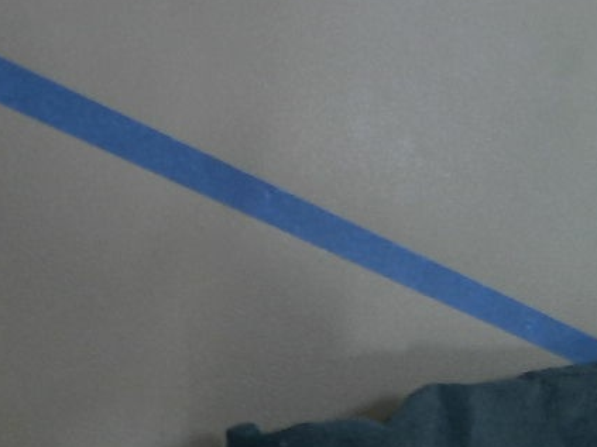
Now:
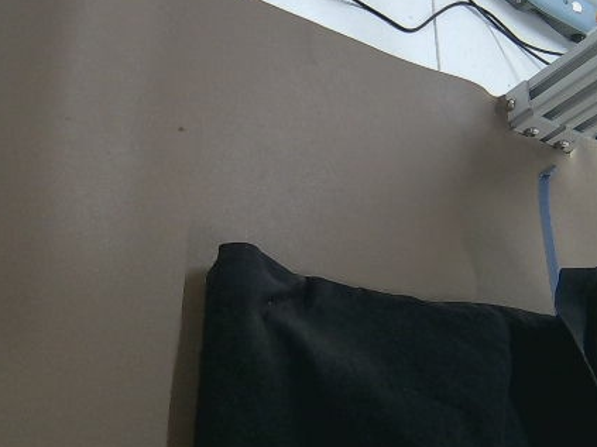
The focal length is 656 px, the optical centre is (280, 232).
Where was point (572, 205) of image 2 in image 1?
out of view
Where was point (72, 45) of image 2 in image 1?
out of view
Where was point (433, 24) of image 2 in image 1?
out of view
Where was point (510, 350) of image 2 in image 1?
out of view
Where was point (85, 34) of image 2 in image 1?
out of view
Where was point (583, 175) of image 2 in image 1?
out of view
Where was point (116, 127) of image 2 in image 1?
out of view
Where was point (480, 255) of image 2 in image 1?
out of view
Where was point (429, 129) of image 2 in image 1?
out of view
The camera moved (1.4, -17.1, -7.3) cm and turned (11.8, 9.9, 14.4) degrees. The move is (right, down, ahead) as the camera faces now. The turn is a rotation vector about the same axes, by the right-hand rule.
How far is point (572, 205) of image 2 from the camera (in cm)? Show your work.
Match in image 1: out of view, so can't triangulate
Estimated depth ≈ 49.8 cm
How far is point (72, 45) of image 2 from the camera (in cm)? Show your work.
Match in image 1: out of view, so can't triangulate
Estimated depth ≈ 34.5 cm
